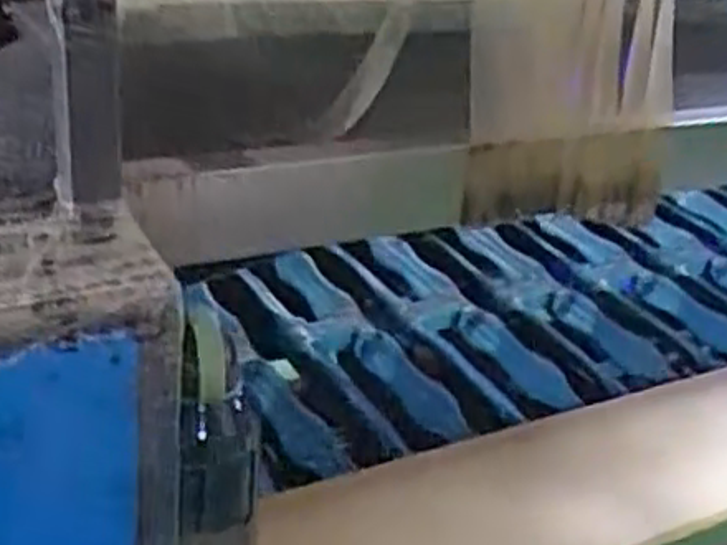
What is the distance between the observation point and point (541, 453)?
1189mm

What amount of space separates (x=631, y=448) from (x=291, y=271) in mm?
705

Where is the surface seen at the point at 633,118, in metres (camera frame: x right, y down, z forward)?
(0.298, -0.170, 1.152)

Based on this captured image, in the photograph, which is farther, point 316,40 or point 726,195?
point 726,195

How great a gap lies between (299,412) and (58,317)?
0.738 m

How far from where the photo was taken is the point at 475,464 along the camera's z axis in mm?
1171

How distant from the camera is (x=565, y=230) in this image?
1.949 metres

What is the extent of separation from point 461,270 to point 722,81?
614 millimetres

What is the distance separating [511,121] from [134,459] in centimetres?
53.9

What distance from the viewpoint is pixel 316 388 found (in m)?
1.492

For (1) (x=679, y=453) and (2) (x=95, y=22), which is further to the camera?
(1) (x=679, y=453)

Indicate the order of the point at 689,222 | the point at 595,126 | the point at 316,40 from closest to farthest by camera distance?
1. the point at 595,126
2. the point at 316,40
3. the point at 689,222

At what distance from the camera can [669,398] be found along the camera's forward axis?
1.316m

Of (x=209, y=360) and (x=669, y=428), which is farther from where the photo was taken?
(x=669, y=428)

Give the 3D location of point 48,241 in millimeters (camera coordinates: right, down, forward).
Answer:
(-227, -22, 790)

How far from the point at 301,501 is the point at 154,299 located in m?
0.417

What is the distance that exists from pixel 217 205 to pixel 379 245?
88.4 cm

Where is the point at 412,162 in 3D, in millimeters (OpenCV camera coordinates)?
(47, -104, 1007)

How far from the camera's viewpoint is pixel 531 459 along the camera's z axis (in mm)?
1178

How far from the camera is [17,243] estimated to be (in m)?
0.794

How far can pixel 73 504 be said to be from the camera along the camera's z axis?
782 mm

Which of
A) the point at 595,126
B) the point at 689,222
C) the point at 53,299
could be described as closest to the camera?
the point at 53,299

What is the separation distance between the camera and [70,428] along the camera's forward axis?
754 mm
